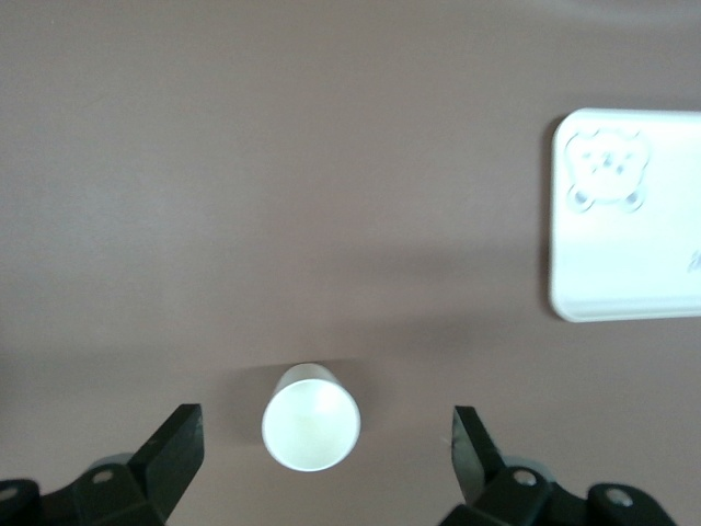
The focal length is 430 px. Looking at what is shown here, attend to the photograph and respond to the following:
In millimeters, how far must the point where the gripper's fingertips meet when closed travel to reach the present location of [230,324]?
267

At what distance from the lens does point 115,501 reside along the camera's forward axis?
0.10 m

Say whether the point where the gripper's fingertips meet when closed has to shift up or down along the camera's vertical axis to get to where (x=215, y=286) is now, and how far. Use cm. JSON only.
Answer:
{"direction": "up", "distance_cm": 4.4}

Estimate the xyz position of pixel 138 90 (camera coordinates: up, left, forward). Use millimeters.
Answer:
(161, 195, 381)

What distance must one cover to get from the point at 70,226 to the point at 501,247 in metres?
0.42

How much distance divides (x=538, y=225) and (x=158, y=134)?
0.39 meters

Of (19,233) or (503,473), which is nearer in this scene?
(503,473)

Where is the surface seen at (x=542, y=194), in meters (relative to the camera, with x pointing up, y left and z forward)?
(0.078, -0.200, 0.448)

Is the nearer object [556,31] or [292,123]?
[292,123]

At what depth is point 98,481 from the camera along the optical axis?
0.10m

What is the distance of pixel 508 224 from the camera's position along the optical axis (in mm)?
445

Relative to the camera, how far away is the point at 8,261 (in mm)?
375

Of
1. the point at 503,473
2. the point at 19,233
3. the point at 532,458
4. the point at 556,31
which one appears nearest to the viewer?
the point at 503,473

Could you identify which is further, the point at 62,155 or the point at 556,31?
the point at 556,31

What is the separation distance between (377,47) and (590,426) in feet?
1.54

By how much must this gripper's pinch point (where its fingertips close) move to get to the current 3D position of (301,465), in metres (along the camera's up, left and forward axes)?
(-0.096, 0.032, 0.176)

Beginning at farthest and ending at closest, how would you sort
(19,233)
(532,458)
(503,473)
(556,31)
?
(532,458), (556,31), (19,233), (503,473)

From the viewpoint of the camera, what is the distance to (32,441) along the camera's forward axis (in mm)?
389

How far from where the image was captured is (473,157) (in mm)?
434

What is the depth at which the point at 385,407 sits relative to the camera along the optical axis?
438mm

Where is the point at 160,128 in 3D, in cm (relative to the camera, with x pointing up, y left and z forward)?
(12.7, 17.7, 38.6)

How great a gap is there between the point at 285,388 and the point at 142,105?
283 mm

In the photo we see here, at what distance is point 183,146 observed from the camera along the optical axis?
1.281 ft

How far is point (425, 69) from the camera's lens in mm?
420

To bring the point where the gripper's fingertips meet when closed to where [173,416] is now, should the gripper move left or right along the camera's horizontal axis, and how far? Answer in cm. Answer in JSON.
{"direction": "left", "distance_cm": 4.8}

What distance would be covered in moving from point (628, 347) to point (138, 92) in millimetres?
573
